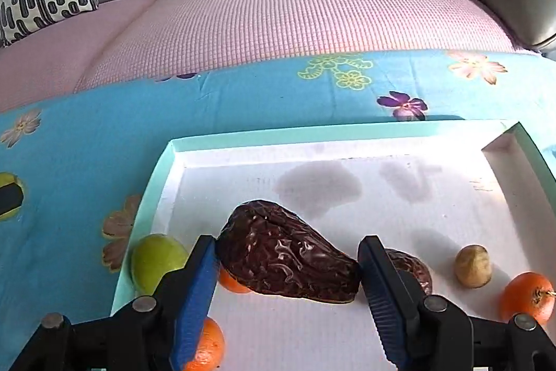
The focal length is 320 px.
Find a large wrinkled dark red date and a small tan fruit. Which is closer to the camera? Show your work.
Large wrinkled dark red date: at (268, 248), depth ≈ 10.7 cm
Small tan fruit: at (471, 267), depth ≈ 15.3 cm
Compare the depths: 10.7 < 15.3
Answer: large wrinkled dark red date
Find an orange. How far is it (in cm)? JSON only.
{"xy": [207, 359], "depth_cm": 13.4}
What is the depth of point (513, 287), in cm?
13.8
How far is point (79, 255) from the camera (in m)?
0.209
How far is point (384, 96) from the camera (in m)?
0.294
